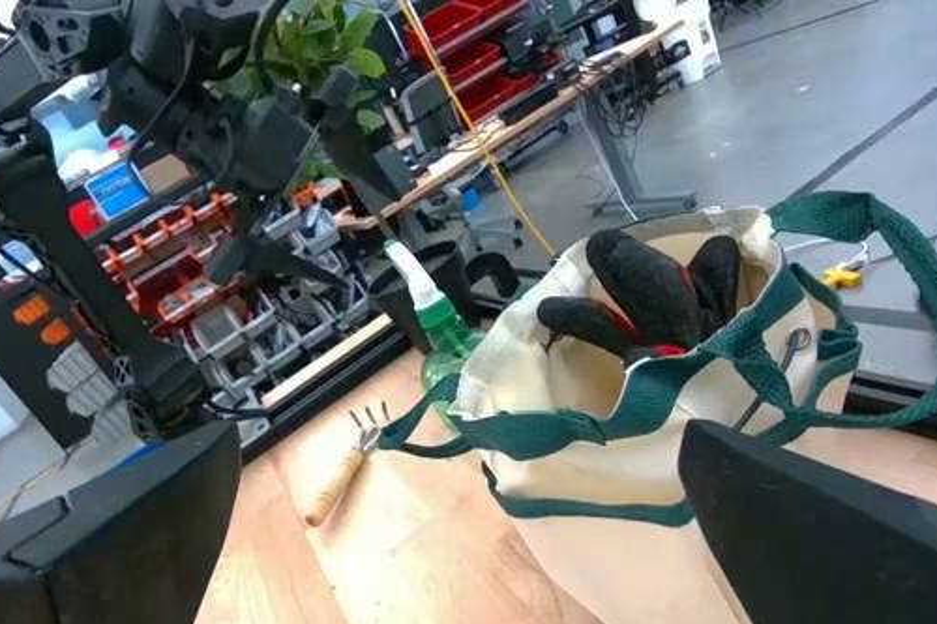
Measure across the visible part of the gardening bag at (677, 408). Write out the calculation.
Physical size ~ 21.8 cm
Edges: (547, 572), (848, 193)
Apparent size = sqrt((848 - 547)**2 + (572 - 193)**2) = 484 px
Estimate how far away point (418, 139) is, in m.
3.42
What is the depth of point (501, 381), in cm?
31.7
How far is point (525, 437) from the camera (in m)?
0.23
